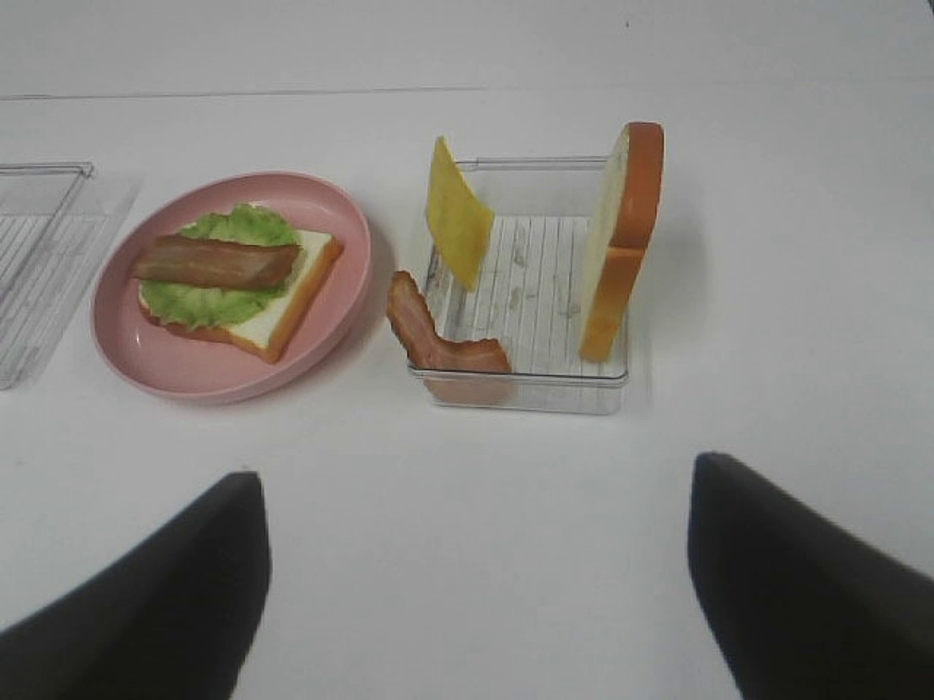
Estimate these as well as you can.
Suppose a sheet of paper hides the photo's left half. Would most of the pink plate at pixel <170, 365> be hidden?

yes

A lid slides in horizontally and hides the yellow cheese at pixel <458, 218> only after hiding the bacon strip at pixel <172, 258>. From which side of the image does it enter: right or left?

left

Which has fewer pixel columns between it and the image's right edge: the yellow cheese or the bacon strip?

the yellow cheese

